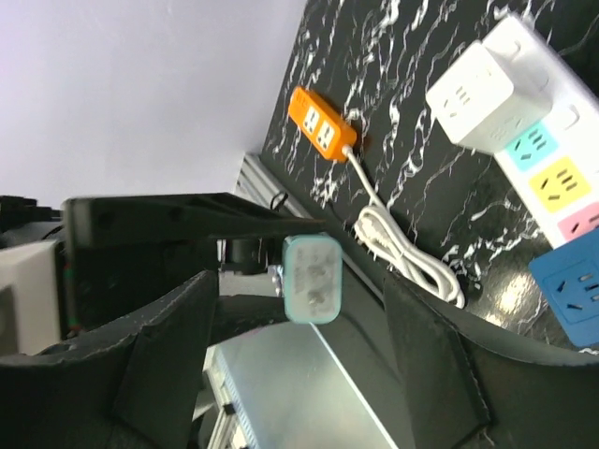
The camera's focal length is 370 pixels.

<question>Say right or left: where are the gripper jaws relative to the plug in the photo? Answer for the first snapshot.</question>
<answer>left</answer>
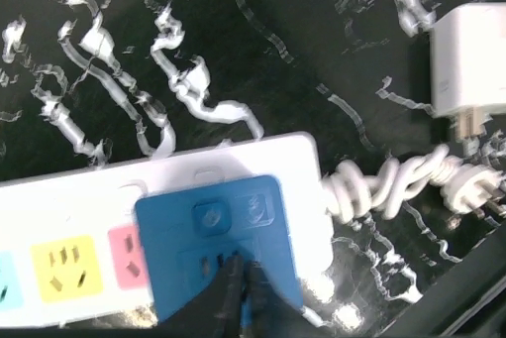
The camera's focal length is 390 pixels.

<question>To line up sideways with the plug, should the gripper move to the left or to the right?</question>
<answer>right</answer>
